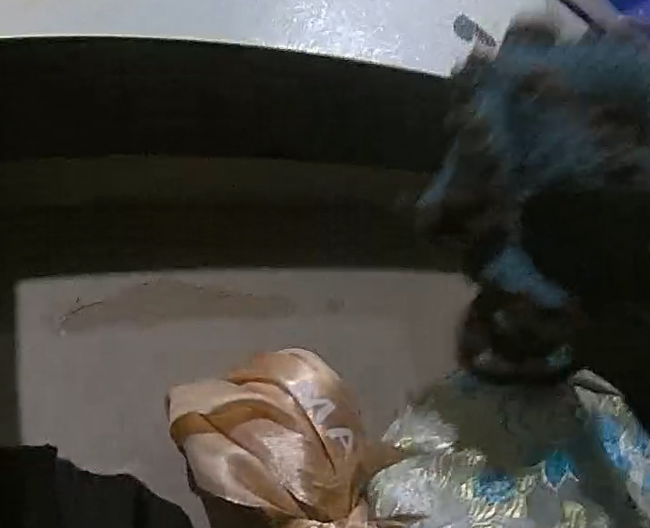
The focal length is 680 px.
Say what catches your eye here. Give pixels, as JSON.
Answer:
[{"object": "dark folded cloth", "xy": [95, 523]}]

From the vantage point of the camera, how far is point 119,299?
0.636 ft

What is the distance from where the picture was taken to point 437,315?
23.5 centimetres

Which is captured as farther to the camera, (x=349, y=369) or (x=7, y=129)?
(x=349, y=369)

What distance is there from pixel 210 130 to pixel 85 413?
0.087 metres

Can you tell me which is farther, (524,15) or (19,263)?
(524,15)

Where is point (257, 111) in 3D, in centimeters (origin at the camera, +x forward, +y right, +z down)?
(19.3, -1.9, -4.5)

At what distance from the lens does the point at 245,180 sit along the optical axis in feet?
0.711

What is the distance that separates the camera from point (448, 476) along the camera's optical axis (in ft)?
0.486

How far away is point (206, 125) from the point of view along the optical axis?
192 mm

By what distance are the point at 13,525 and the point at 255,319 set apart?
94mm

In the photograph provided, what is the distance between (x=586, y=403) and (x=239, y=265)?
11.3 cm

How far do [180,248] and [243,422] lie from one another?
3.26 inches

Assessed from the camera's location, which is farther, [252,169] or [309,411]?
[252,169]

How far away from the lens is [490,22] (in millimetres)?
378

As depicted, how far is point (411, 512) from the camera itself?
0.140 m

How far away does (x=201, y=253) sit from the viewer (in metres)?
0.212

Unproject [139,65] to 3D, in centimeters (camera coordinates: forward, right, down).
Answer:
(16.6, -4.7, -5.3)
